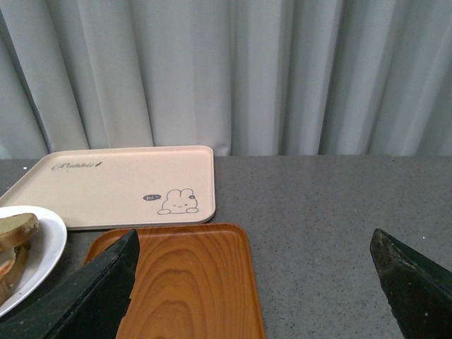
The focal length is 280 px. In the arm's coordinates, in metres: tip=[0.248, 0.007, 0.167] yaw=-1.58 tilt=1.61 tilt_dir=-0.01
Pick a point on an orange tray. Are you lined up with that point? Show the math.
Orange tray: pixel (187, 283)
Where the gripper would land if lowered vertically: below the image
Gap right in the image ~ -0.064 m
Gap up in the image ~ 0.169 m
Image right, in the arm's axes = (cos(yaw), sin(yaw)) = (cos(-1.58), sin(-1.58)) = (-0.009, -1.000)
Image up, in the arm's axes = (-sin(yaw), cos(yaw)) = (1.000, -0.009)
Move = gap right * image right + gap up * image up = -0.064 * (-0.009, -1.000) + 0.169 * (1.000, -0.009) = (0.170, 0.062) m
New position = tip + move = (0.248, 0.007) + (0.170, 0.062) = (0.418, 0.069) m
Distance to move = sqrt(0.170**2 + 0.062**2) = 0.181 m
Lined up (within 0.02 m)? 0.181 >= 0.02, so no
